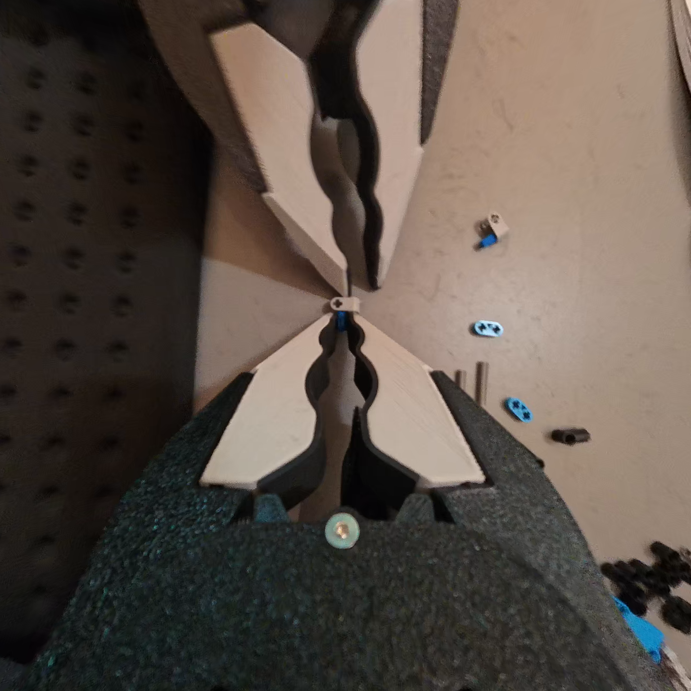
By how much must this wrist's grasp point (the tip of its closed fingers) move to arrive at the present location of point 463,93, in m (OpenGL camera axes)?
(0.070, 0.132, -0.017)

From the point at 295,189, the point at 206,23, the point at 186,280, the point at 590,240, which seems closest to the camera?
the point at 206,23

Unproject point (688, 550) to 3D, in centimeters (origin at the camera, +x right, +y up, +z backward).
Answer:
(18.6, -11.1, -15.7)

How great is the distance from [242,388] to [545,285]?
6.75 inches

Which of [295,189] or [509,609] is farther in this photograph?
[295,189]

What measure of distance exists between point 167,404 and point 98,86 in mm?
157

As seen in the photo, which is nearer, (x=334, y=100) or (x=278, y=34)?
(x=278, y=34)

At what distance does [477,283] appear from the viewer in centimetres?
16.4

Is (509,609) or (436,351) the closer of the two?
(509,609)

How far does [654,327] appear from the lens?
0.166 m

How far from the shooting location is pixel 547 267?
0.545 ft

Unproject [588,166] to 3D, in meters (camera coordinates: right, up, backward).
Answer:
(0.143, 0.105, -0.170)

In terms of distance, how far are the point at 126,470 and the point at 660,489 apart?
27.8cm

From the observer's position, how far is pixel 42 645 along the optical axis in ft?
0.411

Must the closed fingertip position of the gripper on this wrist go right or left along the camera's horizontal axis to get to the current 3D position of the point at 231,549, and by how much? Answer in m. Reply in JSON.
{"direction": "left", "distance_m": 0.018}

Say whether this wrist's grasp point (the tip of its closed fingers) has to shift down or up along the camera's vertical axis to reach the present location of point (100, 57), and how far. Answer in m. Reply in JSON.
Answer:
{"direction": "up", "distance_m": 0.124}

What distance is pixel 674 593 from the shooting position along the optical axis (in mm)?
158

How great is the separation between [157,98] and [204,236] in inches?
2.55

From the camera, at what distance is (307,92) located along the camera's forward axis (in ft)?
0.303

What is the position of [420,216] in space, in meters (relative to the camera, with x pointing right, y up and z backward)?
(0.043, 0.074, -0.165)

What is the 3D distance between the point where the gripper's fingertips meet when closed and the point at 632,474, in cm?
18.3

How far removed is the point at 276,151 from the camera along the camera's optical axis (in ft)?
0.323

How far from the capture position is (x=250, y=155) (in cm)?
9.7

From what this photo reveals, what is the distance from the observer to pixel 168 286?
0.465ft

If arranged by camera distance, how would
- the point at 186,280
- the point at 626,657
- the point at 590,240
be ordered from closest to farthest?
the point at 626,657, the point at 186,280, the point at 590,240

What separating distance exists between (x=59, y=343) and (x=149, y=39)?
15.3 cm

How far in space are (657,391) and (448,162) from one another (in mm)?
177
